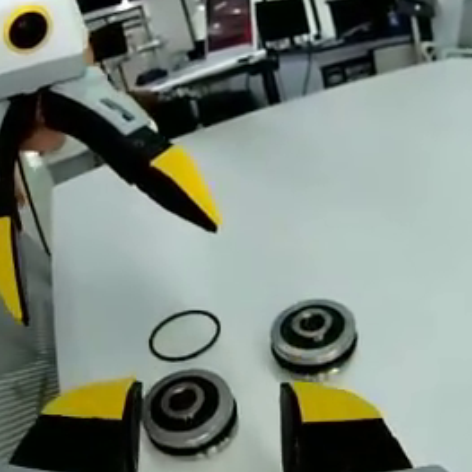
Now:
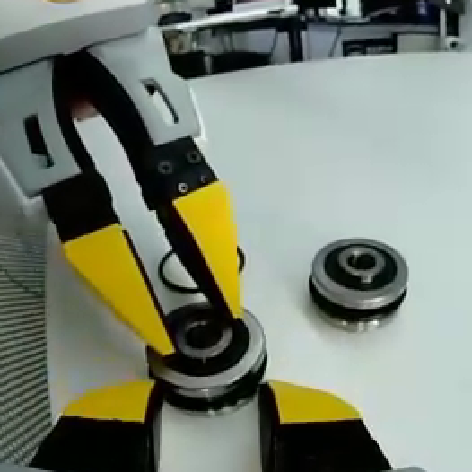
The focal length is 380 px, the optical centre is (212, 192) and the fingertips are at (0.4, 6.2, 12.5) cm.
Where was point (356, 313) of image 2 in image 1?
[314, 367]
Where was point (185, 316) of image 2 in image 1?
[168, 384]
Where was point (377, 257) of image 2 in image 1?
[326, 316]
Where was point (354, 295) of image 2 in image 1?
[310, 353]
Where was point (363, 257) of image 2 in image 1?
[314, 318]
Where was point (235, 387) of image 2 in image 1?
[209, 439]
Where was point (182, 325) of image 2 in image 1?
[165, 392]
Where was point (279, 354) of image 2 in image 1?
[247, 409]
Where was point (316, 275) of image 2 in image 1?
[275, 342]
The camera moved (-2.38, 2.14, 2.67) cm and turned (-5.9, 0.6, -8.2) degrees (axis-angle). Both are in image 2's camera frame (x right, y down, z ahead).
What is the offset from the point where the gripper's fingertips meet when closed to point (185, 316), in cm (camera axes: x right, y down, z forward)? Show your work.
Same point in image 1: (168, 384)
Lens distortion: too large to triangulate
Depth ≈ 13.5 cm
Right of the camera ≈ -1.0 cm
Down from the camera ≈ 4.6 cm
From the fingertips = (right, down, depth) - fingertips = (-1.0, 4.6, 13.5) - (0.4, 6.2, 12.5) = (-1.4, -1.6, 1.0) cm
Between the fingers? maybe
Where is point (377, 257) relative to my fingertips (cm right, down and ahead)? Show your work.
Same point in image 1: (326, 316)
Lens distortion: too large to triangulate
Depth ≈ 14.7 cm
Right of the camera ≈ 6.9 cm
Down from the camera ≈ 2.7 cm
From the fingertips = (right, down, depth) - fingertips = (6.9, 2.7, 14.7) - (0.4, 6.2, 12.5) = (6.5, -3.5, 2.2) cm
Between the fingers? no
